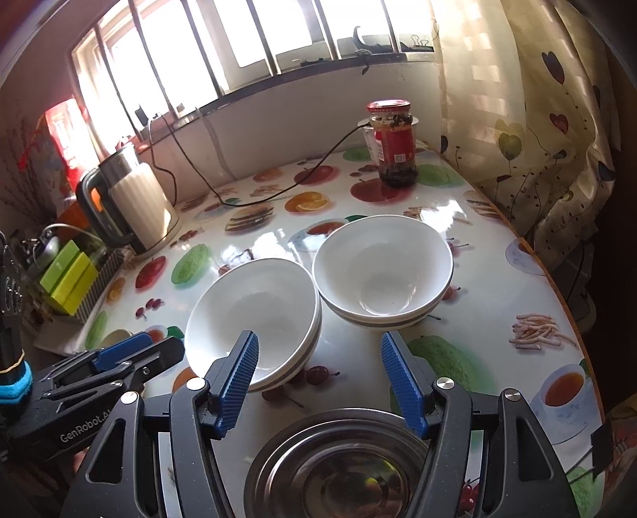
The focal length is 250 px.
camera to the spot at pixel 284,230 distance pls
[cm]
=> 35.4 centimetres.
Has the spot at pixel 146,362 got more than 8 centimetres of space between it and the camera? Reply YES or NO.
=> YES.
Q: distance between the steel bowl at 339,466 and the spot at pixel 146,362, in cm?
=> Somewhere around 14.3 centimetres.
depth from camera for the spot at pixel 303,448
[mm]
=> 129 millimetres, roughly.
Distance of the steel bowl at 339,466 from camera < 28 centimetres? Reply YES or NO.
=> YES.
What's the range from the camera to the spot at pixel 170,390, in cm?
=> The camera is 21.1 centimetres from the spot at pixel 170,390.
